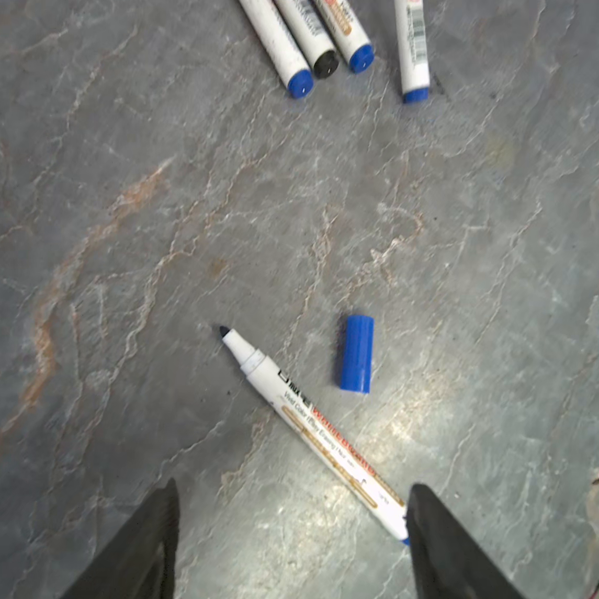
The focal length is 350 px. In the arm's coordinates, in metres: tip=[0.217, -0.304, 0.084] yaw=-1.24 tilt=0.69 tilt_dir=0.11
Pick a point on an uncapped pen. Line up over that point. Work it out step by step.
Uncapped pen: at (310, 430)
Spot straight below the gripper: (253, 461)
Offset right in the picture ≈ 0.024 m
Offset up in the picture ≈ 0.014 m
Picture right, in the arm's axes = (cos(yaw), sin(yaw)) = (cos(-1.24), sin(-1.24)) = (0.325, -0.946)
Picture up, in the arm's axes = (-sin(yaw), cos(yaw)) = (0.946, 0.325)
Move = offset right × picture right + offset up × picture up = 0.024 × (0.325, -0.946) + 0.014 × (0.946, 0.325) = (0.021, -0.018) m
New position = tip + move = (0.217, -0.304) + (0.021, -0.018) = (0.238, -0.322) m
Length of the move = √(0.021² + (-0.018)²) = 0.028 m
Lined up before the move (within 0.02 m)? 0.028 ≥ 0.02, so no
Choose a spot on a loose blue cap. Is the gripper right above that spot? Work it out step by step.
Loose blue cap: at (357, 354)
Spot straight below the gripper: (253, 461)
Offset right in the picture ≈ 0.046 m
Offset up in the picture ≈ 0.045 m
Picture right, in the arm's axes = (cos(yaw), sin(yaw)) = (cos(-1.24), sin(-1.24)) = (0.325, -0.946)
Picture up, in the arm's axes = (-sin(yaw), cos(yaw)) = (0.946, 0.325)
Move = offset right × picture right + offset up × picture up = 0.046 × (0.325, -0.946) + 0.045 × (0.946, 0.325) = (0.058, -0.029) m
New position = tip + move = (0.217, -0.304) + (0.058, -0.029) = (0.275, -0.333) m
Length of the move = √(0.058² + (-0.029)²) = 0.065 m
Lined up (within 0.02 m)? 0.065 ≥ 0.02, so no
